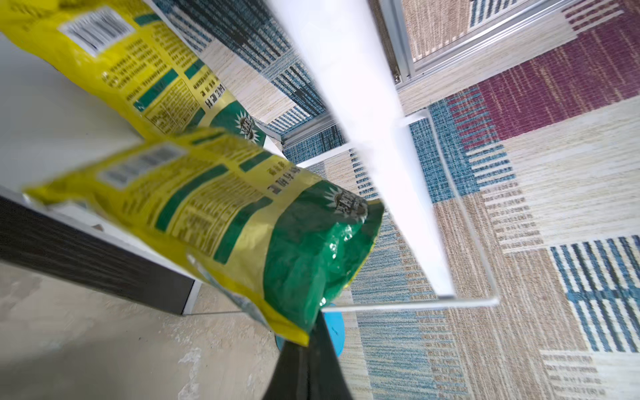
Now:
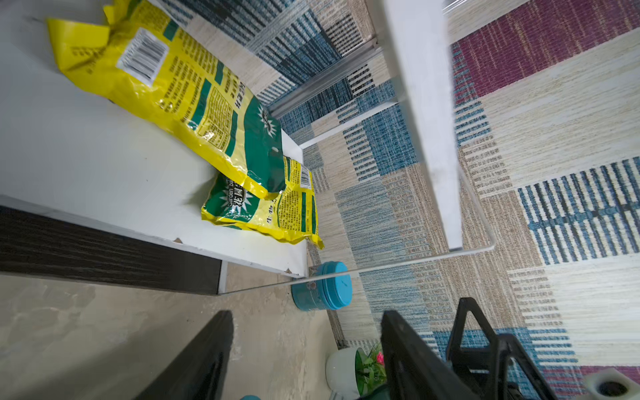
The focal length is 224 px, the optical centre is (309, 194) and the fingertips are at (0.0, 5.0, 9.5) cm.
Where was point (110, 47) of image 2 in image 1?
[60, 13]
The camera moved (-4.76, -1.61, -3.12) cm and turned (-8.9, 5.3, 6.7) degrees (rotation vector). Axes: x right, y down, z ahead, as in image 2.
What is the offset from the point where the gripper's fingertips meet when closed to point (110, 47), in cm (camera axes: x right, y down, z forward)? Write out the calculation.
Same point in image 1: (60, 13)
Lens distortion: small
Without the rotation = (60, 13) rotated by (8.9, -5.3, -6.7) degrees = (-69, -42)
Disparity in x = -69 - 110 = -179 px
Pixels from centre = -69 - 309 = -378 px
Depth = (focal length * move right - pixels from centre * move ahead) / disparity = (224 * (-4.76) - (-378) * (-3.12)) / (-179) = (-1066.24 - 1179.36) / (-179) = -2245.6 / (-179) = 12.5 cm
Right of the camera ~ -11.1 cm
Down from the camera ~ -7.7 cm
From the fingertips = (right, down, depth) - fingertips = (-11.1, -7.7, 12.5) - (0.0, 5.0, 9.5) = (-11.1, -12.7, 3.0) cm
If I closed now, would that point be between the fingertips? no
